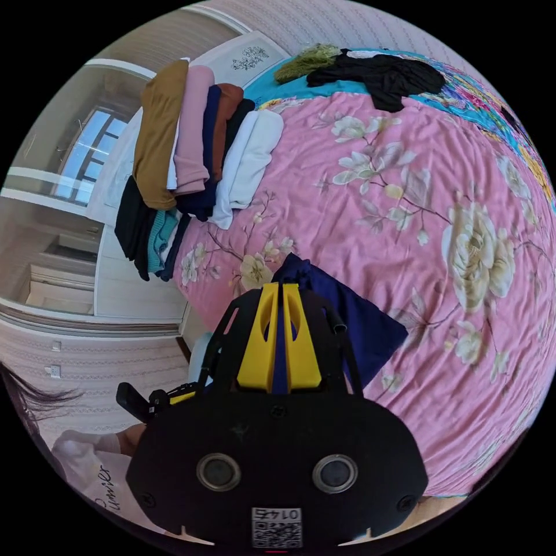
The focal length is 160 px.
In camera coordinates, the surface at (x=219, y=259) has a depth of 15.1 in.
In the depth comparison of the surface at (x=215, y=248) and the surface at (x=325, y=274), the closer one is the surface at (x=325, y=274).
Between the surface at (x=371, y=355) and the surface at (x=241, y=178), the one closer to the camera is the surface at (x=371, y=355).
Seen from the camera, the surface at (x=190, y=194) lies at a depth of 12.0 in.
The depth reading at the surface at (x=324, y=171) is 10.5 in.
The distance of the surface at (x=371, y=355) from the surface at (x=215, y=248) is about 15.8 in.
